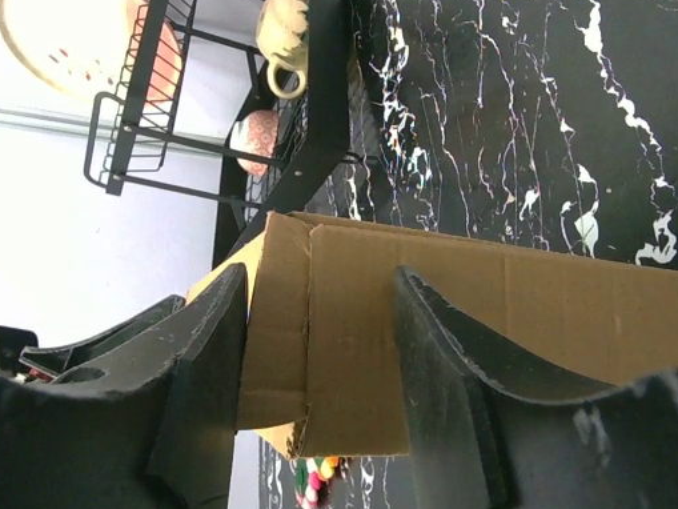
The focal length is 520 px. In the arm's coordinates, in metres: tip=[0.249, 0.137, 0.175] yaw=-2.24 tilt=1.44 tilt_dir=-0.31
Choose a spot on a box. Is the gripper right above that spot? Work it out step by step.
Box: pixel (614, 323)
Going straight down, the gripper lands at: (322, 280)
Offset right in the image: about 0.012 m
Offset up in the image: about -0.011 m
Image right, in the arm's axes = (cos(yaw), sin(yaw)) = (cos(-2.24), sin(-2.24)) = (-0.620, -0.784)
Image up, in the arm's axes = (-sin(yaw), cos(yaw)) = (0.784, -0.620)
Move = offset right * image right + offset up * image up = 0.012 * (-0.620, -0.784) + (-0.011) * (0.784, -0.620) = (-0.016, -0.003) m
Goal = tip + move = (0.249, 0.137) + (-0.016, -0.003) = (0.233, 0.134) m
Length of the move = sqrt((-0.016)^2 + (-0.003)^2) = 0.016 m
Lined up (within 0.02 m)? 0.016 < 0.02, so yes
